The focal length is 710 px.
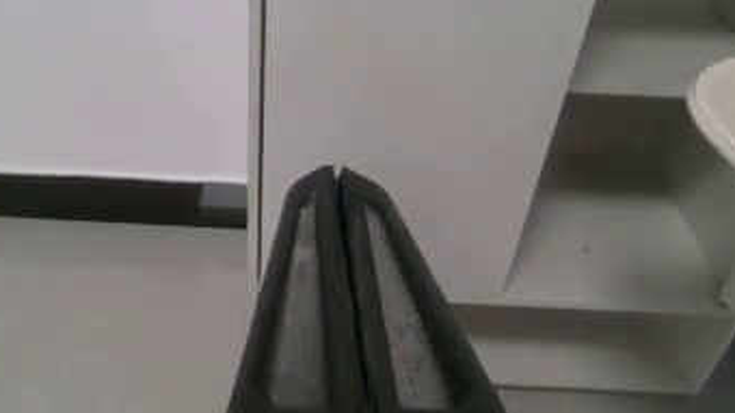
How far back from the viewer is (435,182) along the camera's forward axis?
0.616 meters

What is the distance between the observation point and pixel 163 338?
30.72 inches

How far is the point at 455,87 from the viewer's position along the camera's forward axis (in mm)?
561

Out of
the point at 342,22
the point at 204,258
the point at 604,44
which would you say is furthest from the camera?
the point at 204,258

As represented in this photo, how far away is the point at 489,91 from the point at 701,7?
380mm

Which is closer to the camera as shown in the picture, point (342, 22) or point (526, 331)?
point (342, 22)

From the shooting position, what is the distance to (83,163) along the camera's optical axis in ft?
2.844

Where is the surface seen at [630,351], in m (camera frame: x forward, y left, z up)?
(0.843, -0.298, -0.167)

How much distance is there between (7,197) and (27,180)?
0.137 feet

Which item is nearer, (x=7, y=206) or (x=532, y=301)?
(x=532, y=301)

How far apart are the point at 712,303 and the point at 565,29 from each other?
365 mm

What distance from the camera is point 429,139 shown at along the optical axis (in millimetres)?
588

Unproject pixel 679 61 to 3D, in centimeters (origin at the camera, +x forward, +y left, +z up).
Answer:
(68.6, -28.4, 13.3)

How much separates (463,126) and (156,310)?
1.433 ft

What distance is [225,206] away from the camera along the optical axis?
908 mm

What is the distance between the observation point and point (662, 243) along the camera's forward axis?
31.50 inches

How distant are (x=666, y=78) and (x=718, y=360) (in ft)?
1.323

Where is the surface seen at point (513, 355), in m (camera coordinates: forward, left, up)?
(0.817, -0.162, -0.170)

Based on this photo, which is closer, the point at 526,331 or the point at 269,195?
the point at 269,195

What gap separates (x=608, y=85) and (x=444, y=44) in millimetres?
171

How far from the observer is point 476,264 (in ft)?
2.232

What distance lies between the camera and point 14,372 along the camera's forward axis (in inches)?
28.34

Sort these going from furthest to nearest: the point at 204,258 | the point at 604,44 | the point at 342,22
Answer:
the point at 204,258, the point at 604,44, the point at 342,22
